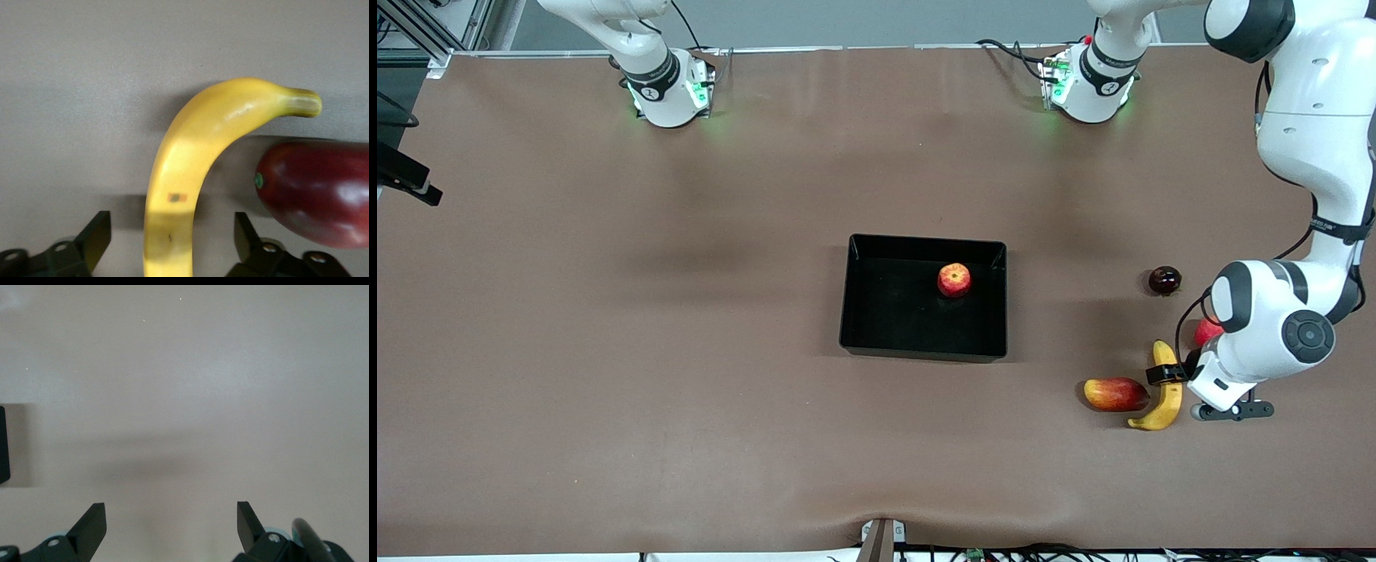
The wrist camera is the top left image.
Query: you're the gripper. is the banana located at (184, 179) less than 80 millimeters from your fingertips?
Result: yes
